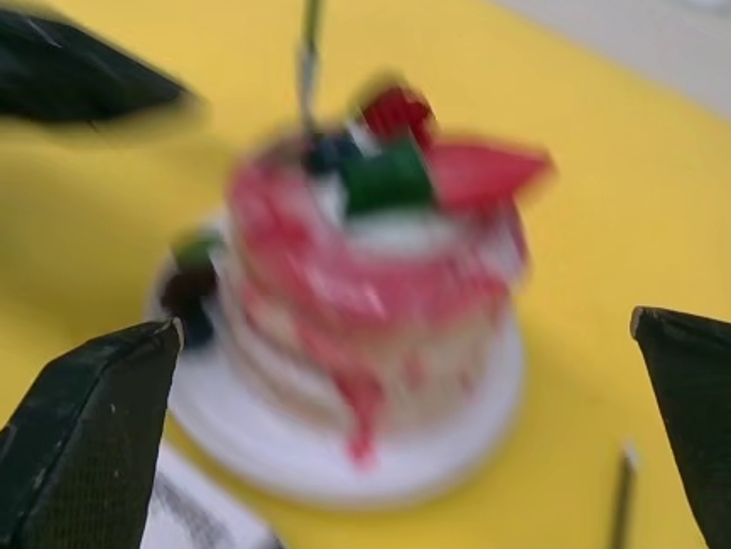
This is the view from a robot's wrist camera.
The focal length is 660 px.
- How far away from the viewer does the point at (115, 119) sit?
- 12.7 centimeters
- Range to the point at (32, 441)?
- 6.4 centimeters
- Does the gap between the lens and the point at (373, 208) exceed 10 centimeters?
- Yep
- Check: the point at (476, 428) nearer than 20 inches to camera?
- Yep
